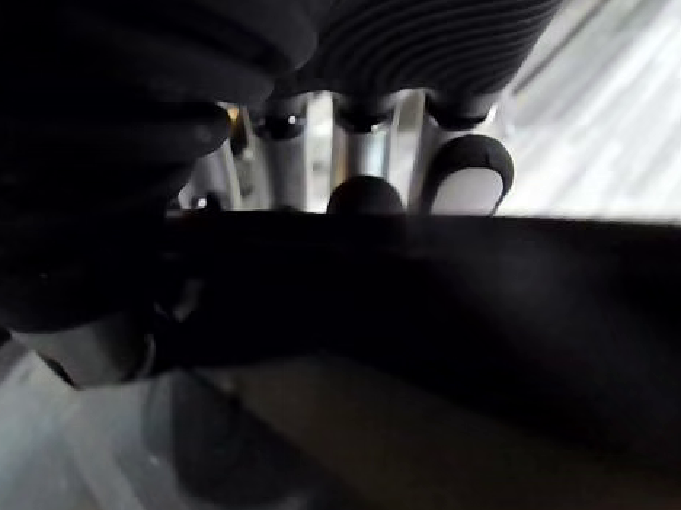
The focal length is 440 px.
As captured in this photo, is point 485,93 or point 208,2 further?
point 485,93

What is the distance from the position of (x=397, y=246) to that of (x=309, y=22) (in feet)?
0.13

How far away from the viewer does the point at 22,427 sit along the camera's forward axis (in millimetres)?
108

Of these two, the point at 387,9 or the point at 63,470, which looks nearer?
the point at 387,9

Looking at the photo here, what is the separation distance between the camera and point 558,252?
76 mm

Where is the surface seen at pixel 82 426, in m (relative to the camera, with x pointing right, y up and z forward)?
(-0.053, -0.036, 0.086)

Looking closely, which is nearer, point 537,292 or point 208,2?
point 208,2

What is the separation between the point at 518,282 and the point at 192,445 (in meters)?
0.06

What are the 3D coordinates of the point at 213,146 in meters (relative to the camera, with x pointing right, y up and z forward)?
(-0.018, 0.016, 0.062)

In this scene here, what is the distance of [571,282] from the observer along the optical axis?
0.244 ft

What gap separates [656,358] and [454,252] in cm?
3.2

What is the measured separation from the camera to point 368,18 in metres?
0.06

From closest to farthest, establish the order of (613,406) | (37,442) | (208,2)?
(208,2), (613,406), (37,442)

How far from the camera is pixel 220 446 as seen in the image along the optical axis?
0.237ft

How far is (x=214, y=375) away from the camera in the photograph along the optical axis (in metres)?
0.08

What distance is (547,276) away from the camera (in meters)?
0.07

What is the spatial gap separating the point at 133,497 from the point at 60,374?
3.0cm

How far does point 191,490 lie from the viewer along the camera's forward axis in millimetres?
71

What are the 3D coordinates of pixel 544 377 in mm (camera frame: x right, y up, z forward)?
(33, -20, 77)

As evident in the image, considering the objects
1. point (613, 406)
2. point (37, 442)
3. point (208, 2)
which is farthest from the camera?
point (37, 442)

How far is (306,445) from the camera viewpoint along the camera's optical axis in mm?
69
